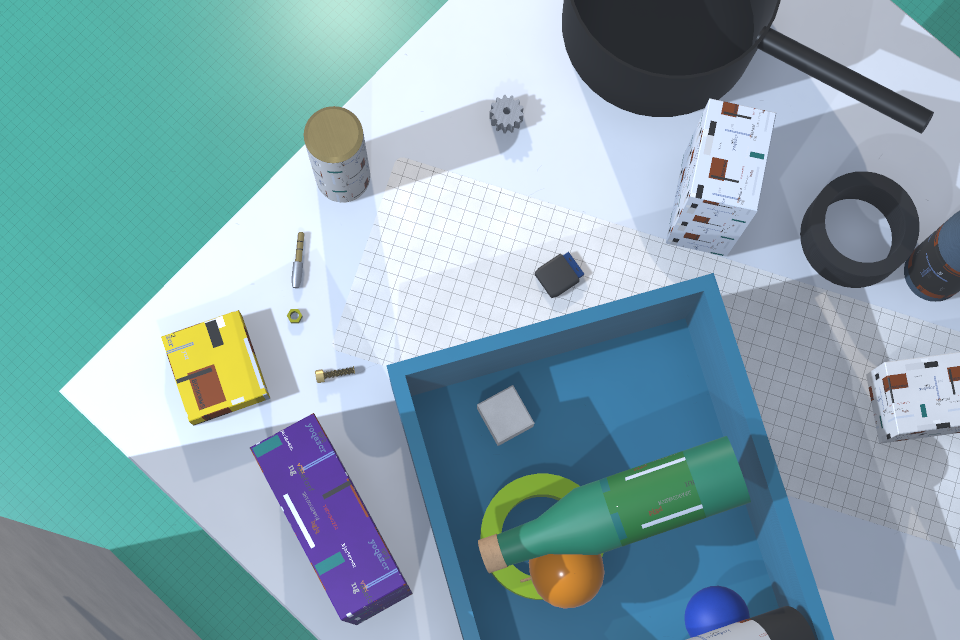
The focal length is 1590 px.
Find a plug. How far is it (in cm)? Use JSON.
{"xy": [559, 274], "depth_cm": 151.6}
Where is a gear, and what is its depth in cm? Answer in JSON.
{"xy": [506, 114], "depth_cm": 153.8}
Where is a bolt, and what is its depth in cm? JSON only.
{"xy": [332, 373], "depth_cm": 149.3}
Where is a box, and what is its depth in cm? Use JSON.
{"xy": [721, 177], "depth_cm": 138.0}
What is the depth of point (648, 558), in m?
1.469
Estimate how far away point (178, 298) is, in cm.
151.6
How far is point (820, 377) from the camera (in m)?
1.510
